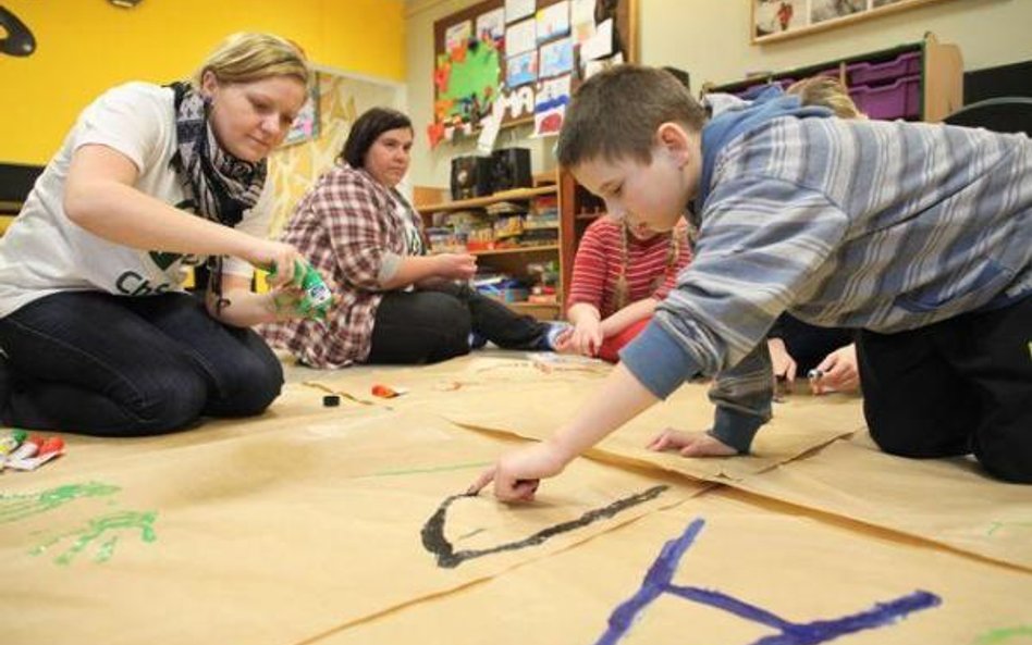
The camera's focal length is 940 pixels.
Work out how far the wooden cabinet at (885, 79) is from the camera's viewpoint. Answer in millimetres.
3944
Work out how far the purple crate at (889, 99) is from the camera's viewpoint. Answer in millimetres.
3938
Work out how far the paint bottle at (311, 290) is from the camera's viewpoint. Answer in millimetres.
2150
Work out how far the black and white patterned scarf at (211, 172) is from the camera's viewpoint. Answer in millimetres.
2338
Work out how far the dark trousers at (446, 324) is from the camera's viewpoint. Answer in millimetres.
3370
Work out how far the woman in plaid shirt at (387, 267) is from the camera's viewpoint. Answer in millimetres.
3230
